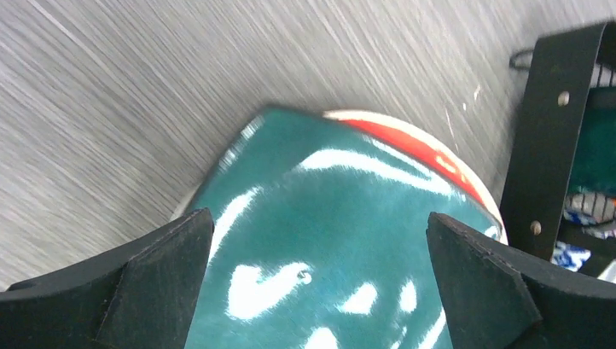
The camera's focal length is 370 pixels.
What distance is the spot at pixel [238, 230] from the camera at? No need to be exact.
It's 187 millimeters away.
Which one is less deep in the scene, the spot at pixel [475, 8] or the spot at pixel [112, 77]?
The spot at pixel [112, 77] is nearer.
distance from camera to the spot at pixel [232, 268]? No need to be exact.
189 millimeters, roughly.
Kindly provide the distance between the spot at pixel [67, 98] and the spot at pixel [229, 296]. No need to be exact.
It comes to 135 millimeters.
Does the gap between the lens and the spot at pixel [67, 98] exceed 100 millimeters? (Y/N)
Y
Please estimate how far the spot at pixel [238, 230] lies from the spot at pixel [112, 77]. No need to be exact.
My estimate is 111 millimeters.
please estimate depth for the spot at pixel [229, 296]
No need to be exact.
192 millimeters or so.
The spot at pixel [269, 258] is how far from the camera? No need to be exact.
The depth is 194 millimeters.
